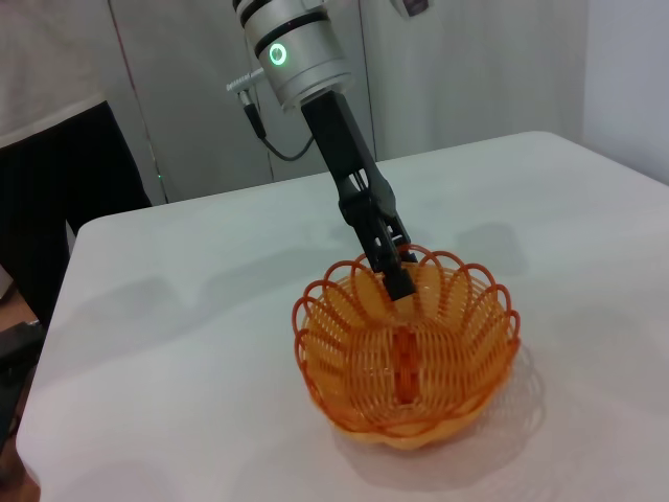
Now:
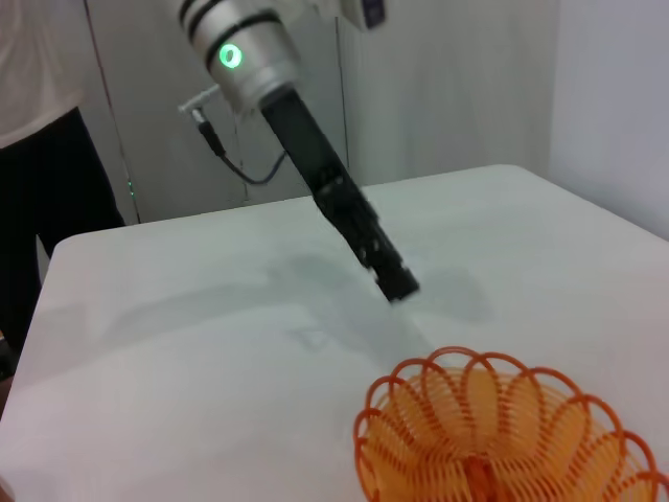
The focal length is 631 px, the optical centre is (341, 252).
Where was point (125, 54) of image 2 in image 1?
[147, 35]
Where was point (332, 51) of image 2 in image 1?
[355, 23]
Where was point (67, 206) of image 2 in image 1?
[95, 189]
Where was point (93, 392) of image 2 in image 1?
[118, 374]
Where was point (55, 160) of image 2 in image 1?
[81, 144]
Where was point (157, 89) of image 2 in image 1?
[180, 69]
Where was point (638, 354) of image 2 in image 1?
out of view
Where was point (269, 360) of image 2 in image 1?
hidden
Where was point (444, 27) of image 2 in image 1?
out of view
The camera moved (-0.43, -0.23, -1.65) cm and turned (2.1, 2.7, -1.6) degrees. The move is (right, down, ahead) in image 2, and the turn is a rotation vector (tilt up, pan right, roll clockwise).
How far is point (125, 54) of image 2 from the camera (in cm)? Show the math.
Same point in image 1: (147, 35)
Lens distortion: small
Without the rotation = (147, 35) rotated by (-2.1, -2.7, 1.6) degrees = (122, 52)
Shift in x = 122 − 125 = -3 px, too small to triangulate
Depth by eye ≈ 193.2 cm
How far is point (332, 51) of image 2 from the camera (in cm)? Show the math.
Same point in image 1: (355, 23)
Lens distortion: small
Without the rotation = (355, 23) rotated by (-2.1, -2.7, 1.6) degrees = (331, 49)
Shift in y = 49 − 51 = -2 px, too small to triangulate
Depth by eye ≈ 204.5 cm
